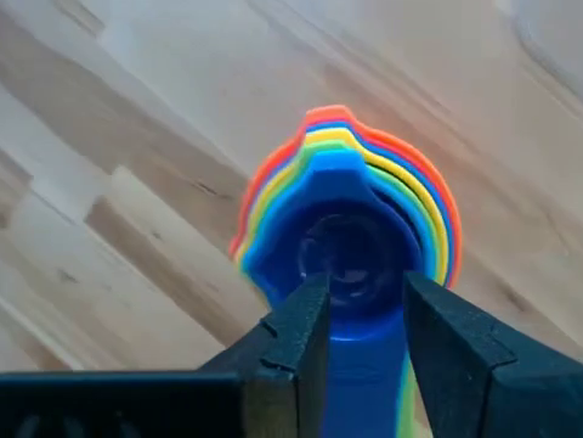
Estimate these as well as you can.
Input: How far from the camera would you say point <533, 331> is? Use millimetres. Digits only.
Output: 184
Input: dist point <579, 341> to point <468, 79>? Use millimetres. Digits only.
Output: 138
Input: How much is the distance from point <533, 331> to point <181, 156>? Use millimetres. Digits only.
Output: 204
